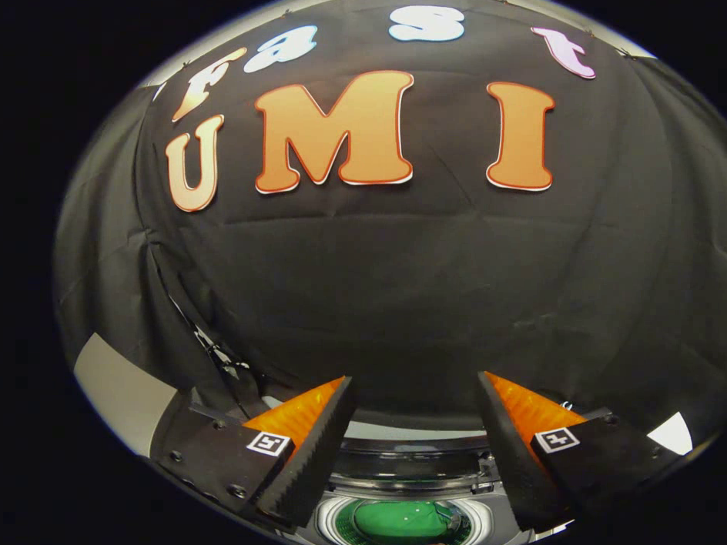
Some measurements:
Can you tell how far the spot at pixel (x=393, y=392) is from the camera (m)? Roughly is fine. Leave out the unit. 0.85
Depth reading at the black cloth wall seen at (x=417, y=287) (m)? Roughly is fine. Leave out the unit. 0.62
Is the spot at pixel (x=225, y=364) or is the spot at pixel (x=245, y=214) the farther one from the camera? spot at pixel (x=225, y=364)
I'd like the distance from the camera to the spot at pixel (x=316, y=312). Report lengths in m. Roughly is fine. Leave out the unit. 0.73
Report the depth value at the spot at pixel (x=512, y=416). Report lengths in m. Roughly is fine. Leave out the unit. 0.08
Quick one: depth of the spot at pixel (x=474, y=316) (m)? Roughly is fine. Leave out the unit. 0.63
Tell me the distance from the viewpoint to the spot at pixel (x=387, y=145). Report lengths in m. Roughly is fine. Leave out the unit. 0.48
